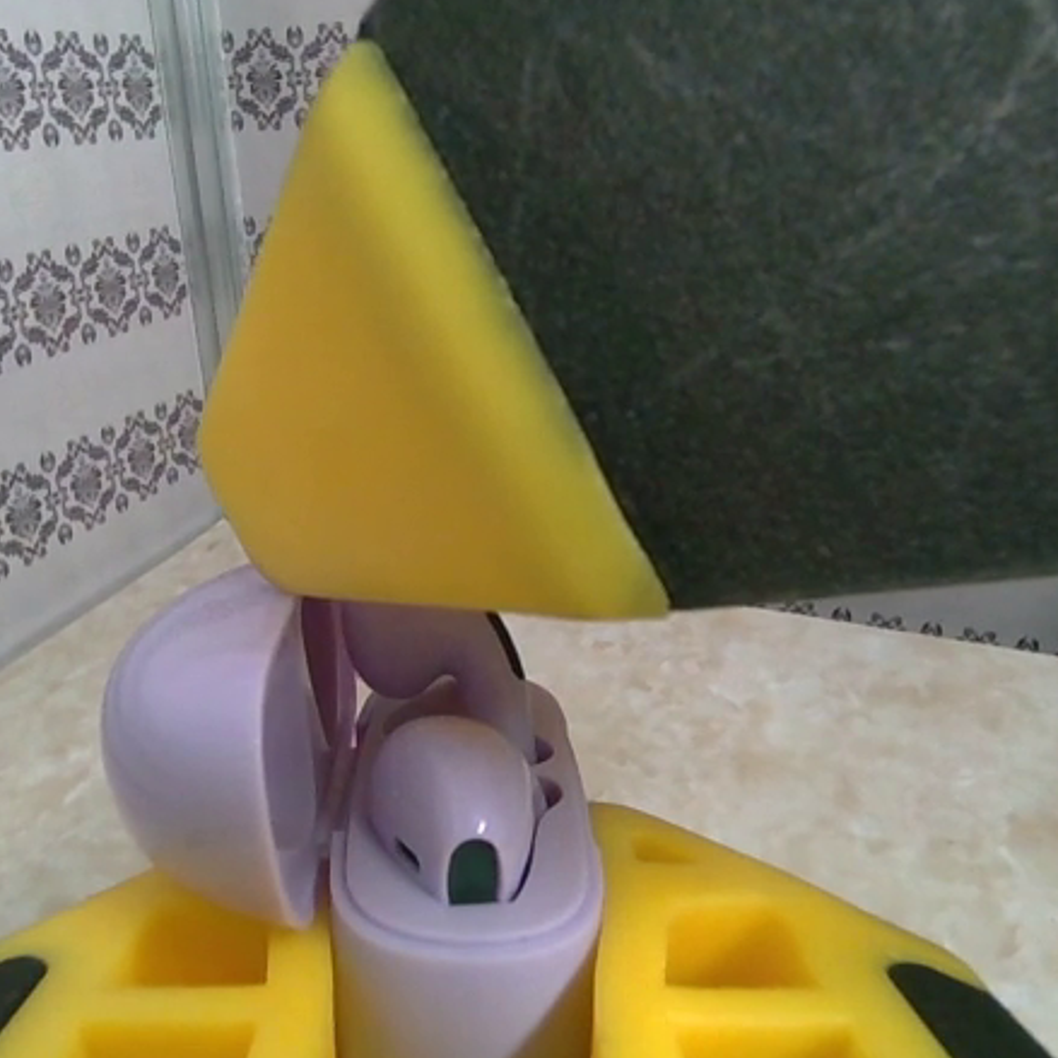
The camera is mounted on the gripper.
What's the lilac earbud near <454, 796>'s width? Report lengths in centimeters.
1.3 centimeters.

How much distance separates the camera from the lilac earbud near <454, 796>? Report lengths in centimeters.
6.7 centimeters.

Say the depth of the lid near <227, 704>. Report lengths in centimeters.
6.4 centimeters.

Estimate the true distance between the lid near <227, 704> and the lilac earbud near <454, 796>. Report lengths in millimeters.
17 millimeters.

